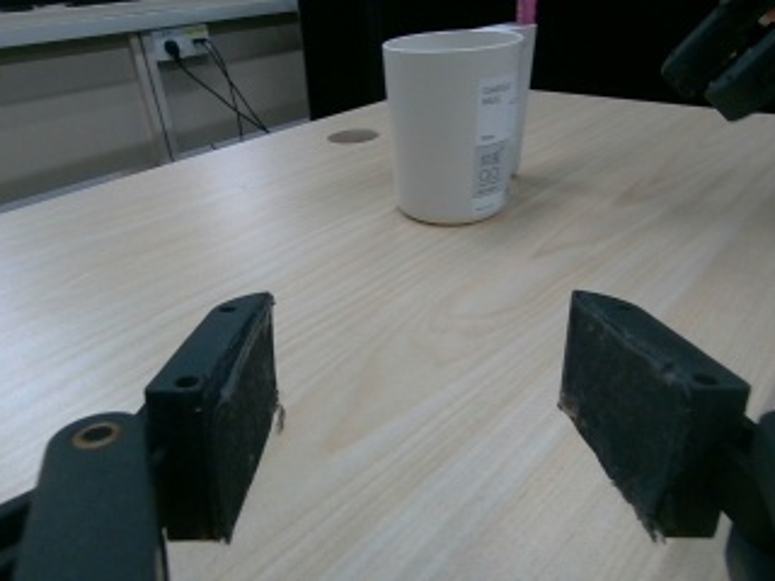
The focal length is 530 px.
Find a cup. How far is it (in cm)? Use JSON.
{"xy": [454, 66], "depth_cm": 25.7}
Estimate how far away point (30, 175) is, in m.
1.323
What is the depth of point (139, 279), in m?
0.277
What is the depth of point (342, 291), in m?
0.254
